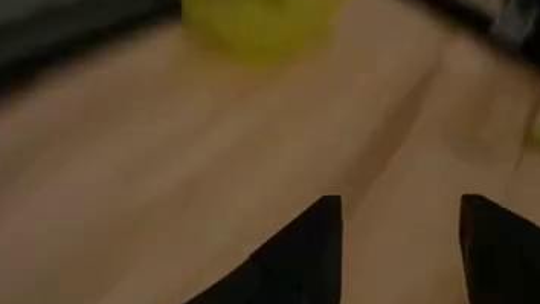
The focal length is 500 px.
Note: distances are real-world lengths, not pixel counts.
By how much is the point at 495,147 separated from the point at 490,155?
0.65 inches

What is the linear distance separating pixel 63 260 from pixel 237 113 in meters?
0.192

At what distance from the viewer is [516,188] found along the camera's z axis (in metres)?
0.481

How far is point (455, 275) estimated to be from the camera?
39.3 cm

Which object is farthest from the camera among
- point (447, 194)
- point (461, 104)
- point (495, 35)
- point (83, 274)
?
point (495, 35)

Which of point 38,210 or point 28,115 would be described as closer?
point 38,210

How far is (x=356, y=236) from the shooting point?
0.401 m

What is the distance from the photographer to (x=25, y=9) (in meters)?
1.786

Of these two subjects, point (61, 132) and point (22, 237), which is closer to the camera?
point (22, 237)

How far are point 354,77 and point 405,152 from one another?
11.7 cm

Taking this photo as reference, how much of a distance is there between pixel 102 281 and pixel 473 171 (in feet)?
1.149

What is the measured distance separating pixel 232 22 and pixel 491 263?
0.459 meters

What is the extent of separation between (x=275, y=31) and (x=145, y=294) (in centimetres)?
30.3

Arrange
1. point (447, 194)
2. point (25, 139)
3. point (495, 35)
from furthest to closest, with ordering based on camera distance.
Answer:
point (495, 35)
point (447, 194)
point (25, 139)

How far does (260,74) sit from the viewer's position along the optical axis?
518 millimetres

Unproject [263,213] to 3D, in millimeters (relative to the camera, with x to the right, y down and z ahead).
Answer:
(-4, 48, 399)

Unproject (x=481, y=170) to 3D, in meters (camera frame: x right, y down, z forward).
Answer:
(0.219, 0.020, 0.488)

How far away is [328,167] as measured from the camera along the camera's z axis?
1.467 ft

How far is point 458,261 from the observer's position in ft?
1.323

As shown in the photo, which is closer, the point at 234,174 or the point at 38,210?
the point at 38,210

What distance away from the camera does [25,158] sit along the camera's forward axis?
1.287 feet

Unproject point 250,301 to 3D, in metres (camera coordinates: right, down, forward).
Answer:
(-0.002, 0.018, 0.063)

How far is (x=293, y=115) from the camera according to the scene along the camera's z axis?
1.593 feet
